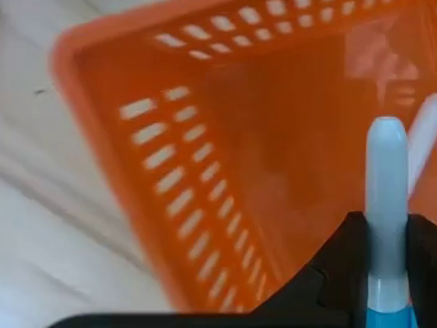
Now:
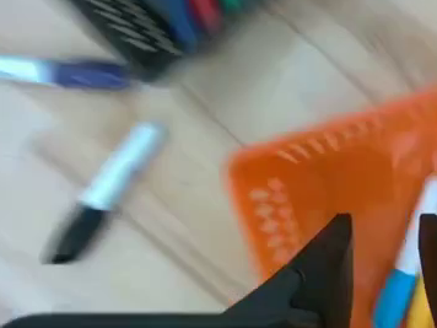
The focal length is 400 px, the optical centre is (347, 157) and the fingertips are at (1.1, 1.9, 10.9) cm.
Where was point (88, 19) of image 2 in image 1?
out of view
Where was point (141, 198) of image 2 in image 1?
out of view
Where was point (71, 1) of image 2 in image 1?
out of view
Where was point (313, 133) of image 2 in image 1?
[209, 3]
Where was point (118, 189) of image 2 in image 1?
out of view
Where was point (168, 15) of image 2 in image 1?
out of view
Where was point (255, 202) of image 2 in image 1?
[132, 119]
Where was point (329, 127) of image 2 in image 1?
out of view
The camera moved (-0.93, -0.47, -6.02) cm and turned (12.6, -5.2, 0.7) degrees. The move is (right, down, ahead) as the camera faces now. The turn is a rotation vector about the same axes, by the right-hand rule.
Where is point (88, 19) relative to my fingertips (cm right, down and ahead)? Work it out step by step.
Match in image 1: out of view, so can't triangulate
Depth ≈ 15.7 cm
Right of the camera ≈ -10.3 cm
Down from the camera ≈ -5.5 cm
Offset = (right, down, depth) − fingertips = (-10.3, -5.5, 15.7) − (1.1, 1.9, 10.9) = (-11.4, -7.4, 4.8) cm
Would the fingertips close on that exact spot? no
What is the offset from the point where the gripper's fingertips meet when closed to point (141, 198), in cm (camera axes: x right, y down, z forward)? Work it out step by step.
Match in image 1: out of view, so can't triangulate
Depth ≈ 20.4 cm
Right of the camera = (x − centre x) × depth ÷ focal length = (141 − 347) × 20.4 ÷ 400 = -10.5 cm
Down from the camera = (y − centre y) × depth ÷ focal length = (198 − 157) × 20.4 ÷ 400 = 2.1 cm
Offset = (right, down, depth) − fingertips = (-10.5, 2.1, 20.4) − (1.1, 1.9, 10.9) = (-11.6, 0.2, 9.5) cm
Would the fingertips close on that exact spot? no
